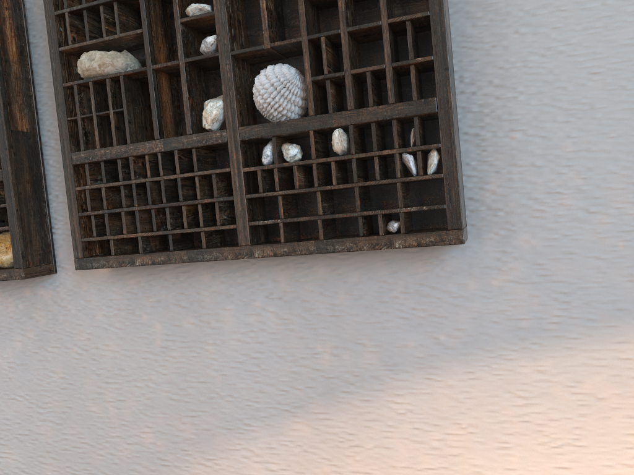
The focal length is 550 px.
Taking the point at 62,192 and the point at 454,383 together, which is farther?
the point at 62,192

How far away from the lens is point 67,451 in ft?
2.50

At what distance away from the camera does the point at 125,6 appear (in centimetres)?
65

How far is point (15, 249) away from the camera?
71cm

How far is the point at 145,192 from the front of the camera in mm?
659

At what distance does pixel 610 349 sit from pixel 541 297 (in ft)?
0.27

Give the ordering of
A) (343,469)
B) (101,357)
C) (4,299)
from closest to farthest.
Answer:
(343,469), (101,357), (4,299)

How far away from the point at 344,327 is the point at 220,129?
277 mm

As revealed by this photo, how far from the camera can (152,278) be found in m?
0.71

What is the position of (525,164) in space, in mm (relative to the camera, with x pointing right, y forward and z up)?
(214, 564, 71)

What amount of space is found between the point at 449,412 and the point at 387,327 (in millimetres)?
111

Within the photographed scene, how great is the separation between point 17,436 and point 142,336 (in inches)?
10.6

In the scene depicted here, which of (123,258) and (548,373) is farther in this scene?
(123,258)

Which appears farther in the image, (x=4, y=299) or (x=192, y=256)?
(x=4, y=299)

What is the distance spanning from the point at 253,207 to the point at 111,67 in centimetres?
24

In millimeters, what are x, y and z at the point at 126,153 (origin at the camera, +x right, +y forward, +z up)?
(-223, 642, 94)

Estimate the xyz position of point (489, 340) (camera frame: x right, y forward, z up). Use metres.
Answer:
(0.18, 0.58, -0.11)

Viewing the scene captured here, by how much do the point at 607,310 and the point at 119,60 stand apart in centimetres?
60

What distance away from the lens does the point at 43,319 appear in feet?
2.53

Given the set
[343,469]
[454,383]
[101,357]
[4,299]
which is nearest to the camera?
[454,383]

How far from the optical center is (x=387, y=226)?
563mm

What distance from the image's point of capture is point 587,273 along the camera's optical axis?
55 cm

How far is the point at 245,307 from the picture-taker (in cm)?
67
